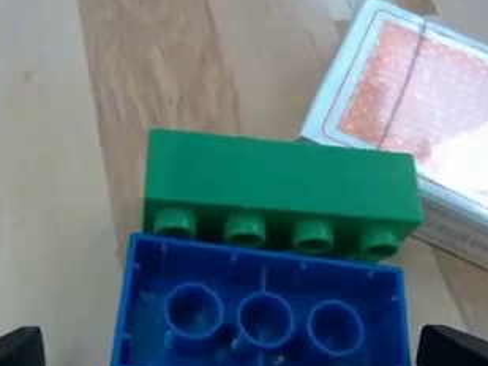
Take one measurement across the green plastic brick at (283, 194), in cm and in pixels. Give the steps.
True size ≈ 6.4 cm
Edges: (145, 179), (423, 211)
Size in the image = √((423 - 145)² + (211 - 179)²) = 280 px
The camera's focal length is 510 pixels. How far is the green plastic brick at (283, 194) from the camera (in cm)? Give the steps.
Distance = focal length · true size / size in the image = 510 · 6.4 / 280 = 11.7 cm
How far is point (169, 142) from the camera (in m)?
0.12
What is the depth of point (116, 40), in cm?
17.1
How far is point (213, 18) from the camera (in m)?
0.18
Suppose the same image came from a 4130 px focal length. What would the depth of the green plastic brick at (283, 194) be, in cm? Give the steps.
Distance = focal length · true size / size in the image = 4130 · 6.4 / 280 = 94.4 cm
